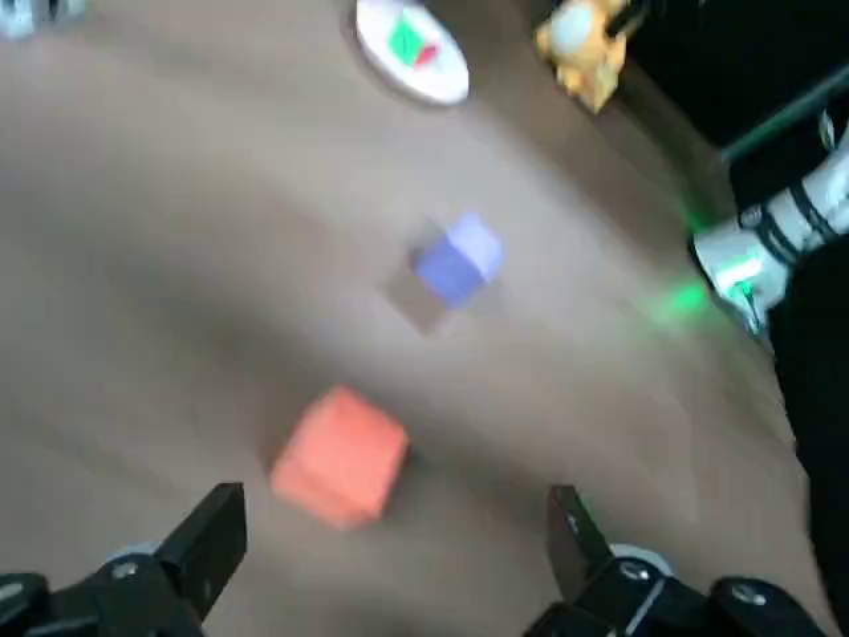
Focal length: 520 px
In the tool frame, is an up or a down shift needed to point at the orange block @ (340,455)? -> In the end effector's frame, pointing straight at the orange block @ (340,455) requires the gripper to move down.
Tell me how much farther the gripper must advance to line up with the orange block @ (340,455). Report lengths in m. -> The orange block @ (340,455) lies ahead of the gripper tips, along the gripper axis, by 0.175 metres.
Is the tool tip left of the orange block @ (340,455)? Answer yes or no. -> No
